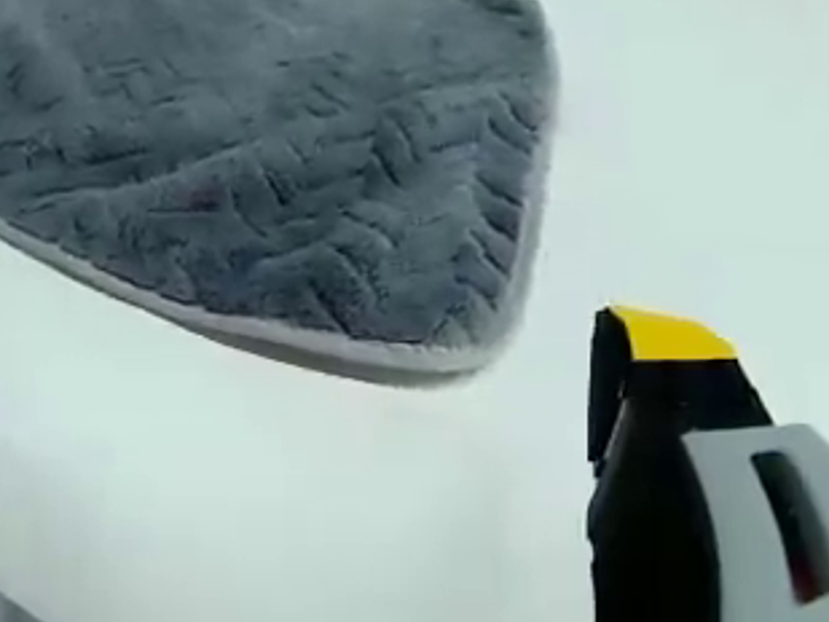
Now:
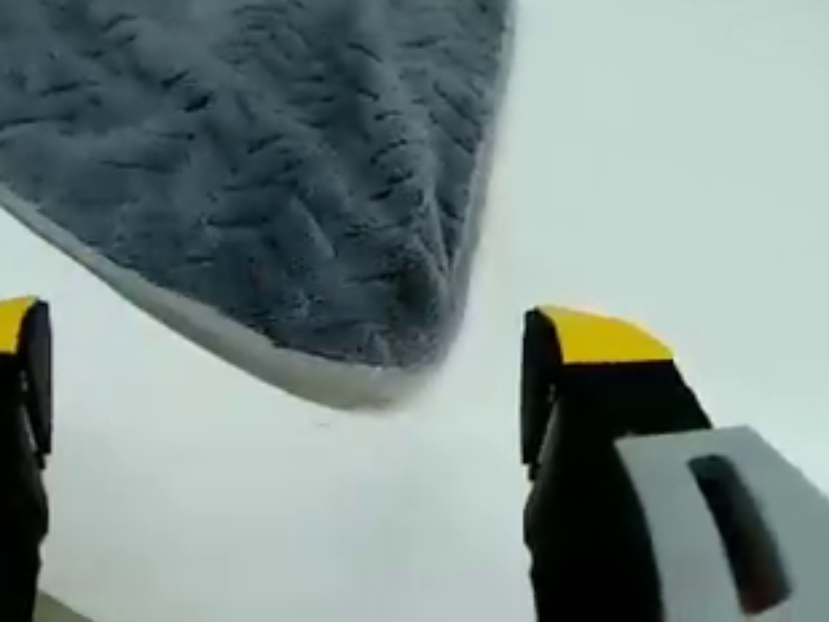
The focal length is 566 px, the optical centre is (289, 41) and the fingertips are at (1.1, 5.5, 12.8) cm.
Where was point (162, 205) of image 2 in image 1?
[218, 243]
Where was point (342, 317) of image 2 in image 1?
[412, 308]
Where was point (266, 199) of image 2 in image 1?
[325, 228]
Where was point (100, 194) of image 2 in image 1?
[154, 242]
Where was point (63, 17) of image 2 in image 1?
[102, 85]
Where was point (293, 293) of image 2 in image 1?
[359, 298]
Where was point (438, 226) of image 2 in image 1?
[505, 236]
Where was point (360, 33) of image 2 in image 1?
[404, 71]
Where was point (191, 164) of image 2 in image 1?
[246, 205]
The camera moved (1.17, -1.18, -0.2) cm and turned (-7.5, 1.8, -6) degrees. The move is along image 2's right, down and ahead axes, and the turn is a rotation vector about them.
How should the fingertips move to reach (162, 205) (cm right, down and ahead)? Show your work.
In image 1: (218, 243)
Lens distortion: too large to triangulate
Depth ≈ 18.5 cm
Right of the camera ≈ -4.4 cm
Down from the camera ≈ 5.6 cm
Offset = (right, down, depth) - fingertips = (-4.4, 5.6, 18.5) - (1.1, 5.5, 12.8) = (-5.5, 0.1, 5.7) cm
Between the fingers? no
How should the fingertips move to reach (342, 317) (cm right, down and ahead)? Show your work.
In image 1: (412, 308)
Lens distortion: too large to triangulate
Depth ≈ 15.7 cm
Right of the camera ≈ 1.6 cm
Down from the camera ≈ 8.4 cm
Offset = (right, down, depth) - fingertips = (1.6, 8.4, 15.7) - (1.1, 5.5, 12.8) = (0.5, 2.9, 2.9) cm
Between the fingers? no
